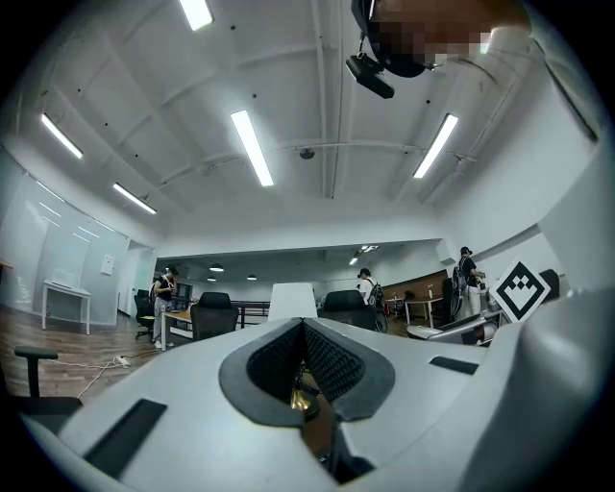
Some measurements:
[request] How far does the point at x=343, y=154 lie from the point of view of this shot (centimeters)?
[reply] Estimated at 233.4cm.
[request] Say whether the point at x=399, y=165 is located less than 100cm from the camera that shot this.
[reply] no
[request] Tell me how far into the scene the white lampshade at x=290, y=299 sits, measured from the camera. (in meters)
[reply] Roughly 0.372m from the viewpoint.
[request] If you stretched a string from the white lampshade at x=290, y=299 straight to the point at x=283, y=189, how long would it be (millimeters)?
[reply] approx 3546mm
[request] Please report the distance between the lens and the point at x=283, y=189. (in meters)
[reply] Maybe 3.508m.
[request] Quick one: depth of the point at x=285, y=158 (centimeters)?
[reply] Depth: 264.1cm.
